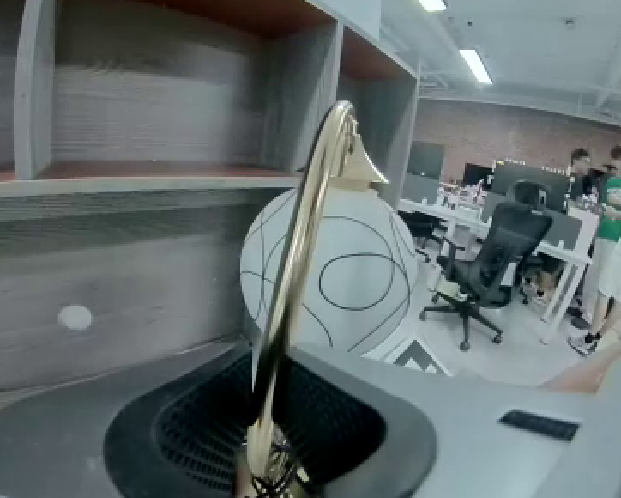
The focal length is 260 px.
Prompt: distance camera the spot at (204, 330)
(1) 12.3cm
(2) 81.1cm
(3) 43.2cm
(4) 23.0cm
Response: 3

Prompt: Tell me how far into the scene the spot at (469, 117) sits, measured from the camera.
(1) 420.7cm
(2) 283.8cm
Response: 1

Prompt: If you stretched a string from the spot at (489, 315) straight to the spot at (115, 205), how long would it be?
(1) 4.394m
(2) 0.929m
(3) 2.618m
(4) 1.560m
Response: 3

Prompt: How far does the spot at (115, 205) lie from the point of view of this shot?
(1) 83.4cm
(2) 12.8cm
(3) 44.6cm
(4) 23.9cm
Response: 4

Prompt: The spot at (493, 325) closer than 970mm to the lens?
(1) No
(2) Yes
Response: 1

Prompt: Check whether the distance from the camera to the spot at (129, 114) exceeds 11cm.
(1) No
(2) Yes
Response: 2

